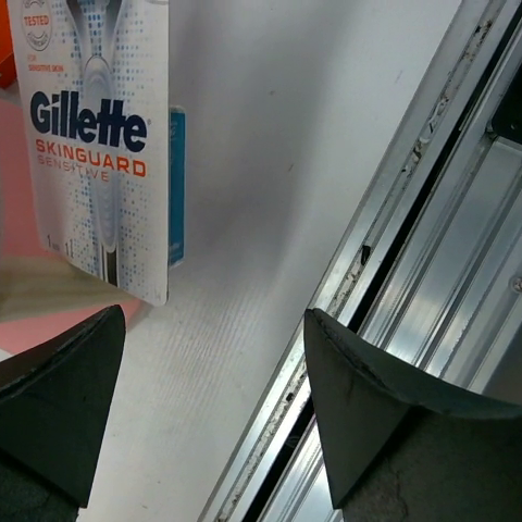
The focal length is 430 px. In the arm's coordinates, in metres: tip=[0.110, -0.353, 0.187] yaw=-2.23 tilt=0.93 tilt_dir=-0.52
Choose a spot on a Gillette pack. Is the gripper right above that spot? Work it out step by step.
Gillette pack: pixel (90, 57)
Going straight down, the gripper lands at: (269, 297)
Gap right in the image ≈ -0.048 m
Gap up in the image ≈ 0.094 m
Image right, in the arm's axes = (cos(yaw), sin(yaw)) = (cos(-2.23), sin(-2.23)) = (-0.612, -0.790)
Image up, in the arm's axes = (-sin(yaw), cos(yaw)) = (0.790, -0.612)
Move = gap right × image right + gap up × image up = -0.048 × (-0.612, -0.790) + 0.094 × (0.790, -0.612) = (0.104, -0.020) m
Goal = tip + move = (0.110, -0.353) + (0.104, -0.020) = (0.214, -0.373) m
Length of the move = √(0.104² + (-0.020)²) = 0.106 m
Lined up (within 0.02 m)? 0.106 ≥ 0.02, so no
